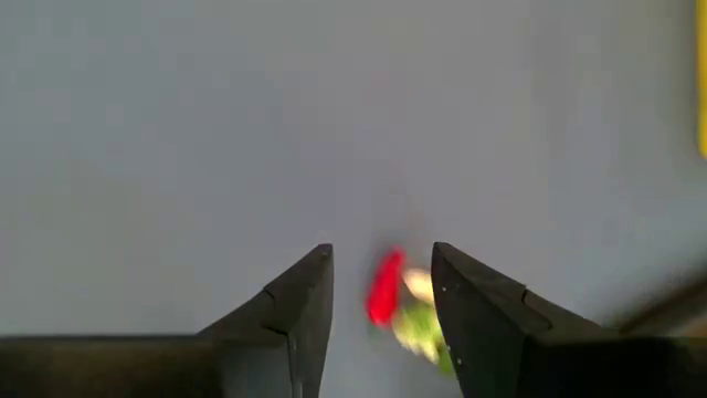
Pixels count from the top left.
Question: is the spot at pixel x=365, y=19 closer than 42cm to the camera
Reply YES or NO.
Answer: YES

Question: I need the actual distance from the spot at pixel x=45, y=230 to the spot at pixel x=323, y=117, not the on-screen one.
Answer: 15.7cm

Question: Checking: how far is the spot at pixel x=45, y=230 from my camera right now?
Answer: 18.6cm

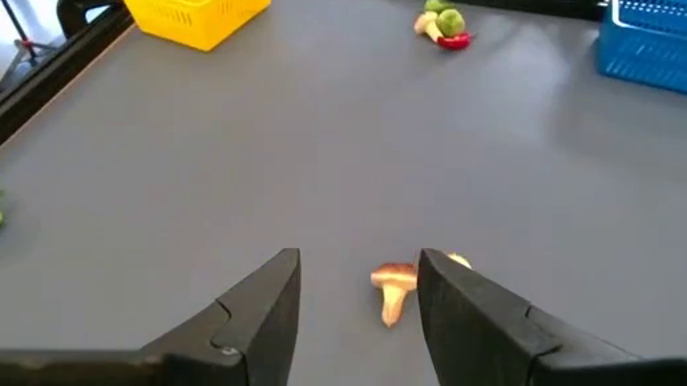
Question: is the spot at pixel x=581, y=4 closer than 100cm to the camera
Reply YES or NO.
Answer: YES

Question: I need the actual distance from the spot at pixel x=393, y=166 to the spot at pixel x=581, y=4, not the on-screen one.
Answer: 35.7cm

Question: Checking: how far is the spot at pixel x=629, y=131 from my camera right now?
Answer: 38.8cm

